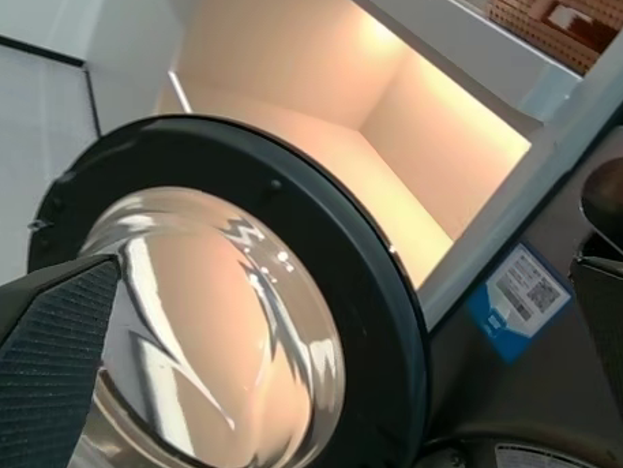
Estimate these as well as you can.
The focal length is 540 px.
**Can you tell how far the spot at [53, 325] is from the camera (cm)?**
8.5

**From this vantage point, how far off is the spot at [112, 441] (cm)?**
47.2

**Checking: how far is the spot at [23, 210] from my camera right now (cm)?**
109.4

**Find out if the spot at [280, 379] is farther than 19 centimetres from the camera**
yes

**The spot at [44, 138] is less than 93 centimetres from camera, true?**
no

